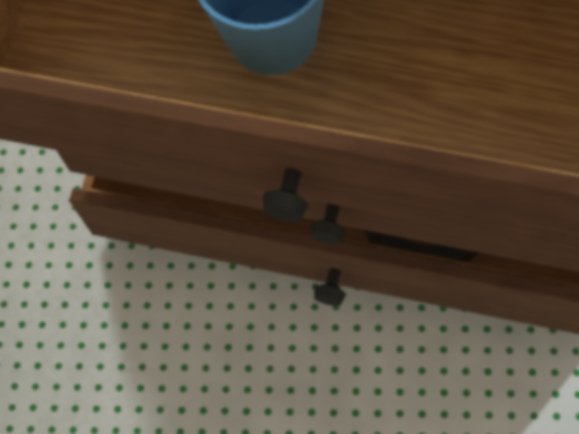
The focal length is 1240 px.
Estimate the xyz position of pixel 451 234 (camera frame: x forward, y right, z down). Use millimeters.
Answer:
(950, 124, 14)

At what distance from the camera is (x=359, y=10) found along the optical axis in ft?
2.691

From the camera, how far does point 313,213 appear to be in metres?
0.979

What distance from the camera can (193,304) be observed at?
3.613ft

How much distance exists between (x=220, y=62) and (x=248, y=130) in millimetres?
127

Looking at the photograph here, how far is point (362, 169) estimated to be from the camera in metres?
0.709

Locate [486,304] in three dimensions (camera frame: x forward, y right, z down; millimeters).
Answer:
(1030, 164, 73)

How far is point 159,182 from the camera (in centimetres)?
99.7

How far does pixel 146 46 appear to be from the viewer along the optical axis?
82.5 centimetres

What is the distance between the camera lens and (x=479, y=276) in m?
0.983

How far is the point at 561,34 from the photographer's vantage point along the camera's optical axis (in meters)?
0.801

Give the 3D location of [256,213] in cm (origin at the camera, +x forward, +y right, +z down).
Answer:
(110.9, -2.9, -0.3)

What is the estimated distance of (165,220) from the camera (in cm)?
102.5
